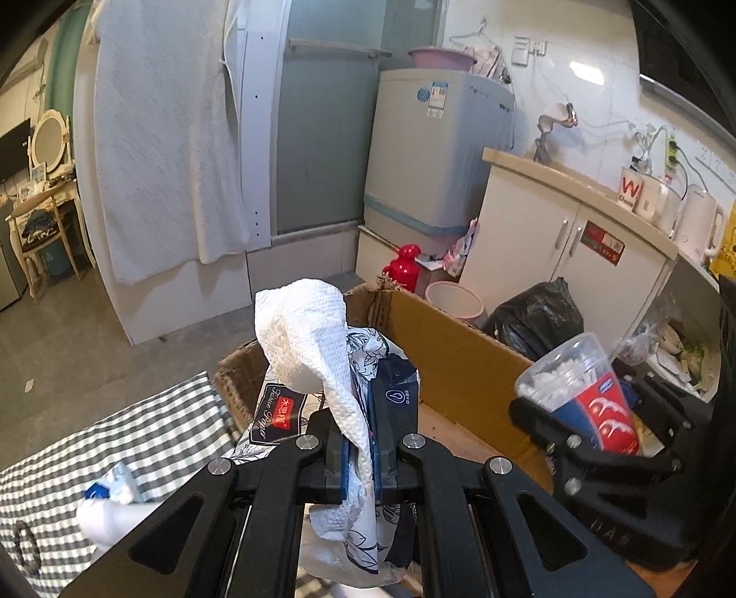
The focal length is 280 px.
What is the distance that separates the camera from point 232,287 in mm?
1123

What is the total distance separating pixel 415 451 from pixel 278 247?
1.229 m

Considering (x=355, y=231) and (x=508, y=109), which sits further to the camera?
(x=355, y=231)

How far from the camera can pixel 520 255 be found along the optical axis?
84.7cm

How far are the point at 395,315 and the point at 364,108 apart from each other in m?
1.126

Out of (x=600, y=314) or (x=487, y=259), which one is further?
(x=487, y=259)

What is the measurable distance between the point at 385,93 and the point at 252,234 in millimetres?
825

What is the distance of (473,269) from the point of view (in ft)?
3.388

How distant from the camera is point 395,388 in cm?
13.4

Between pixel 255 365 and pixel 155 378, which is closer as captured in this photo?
pixel 255 365

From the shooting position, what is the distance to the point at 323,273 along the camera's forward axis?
4.724ft

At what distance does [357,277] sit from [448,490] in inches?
57.97

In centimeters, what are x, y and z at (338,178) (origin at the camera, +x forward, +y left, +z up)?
(118.0, 8.4, 62.2)

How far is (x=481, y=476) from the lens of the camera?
0.209 ft

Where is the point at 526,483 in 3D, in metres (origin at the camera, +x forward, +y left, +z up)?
(0.053, -0.043, -0.043)

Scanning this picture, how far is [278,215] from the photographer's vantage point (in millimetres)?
1130

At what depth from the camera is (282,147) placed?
37.35 inches

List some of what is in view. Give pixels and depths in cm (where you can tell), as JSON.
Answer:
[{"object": "tissue pack", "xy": [318, 395]}, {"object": "open cardboard box", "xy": [455, 354], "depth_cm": 31.0}, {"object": "checked cloth", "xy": [114, 441]}, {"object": "white bottle", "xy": [108, 510]}, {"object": "dark bead ring", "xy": [25, 545]}]
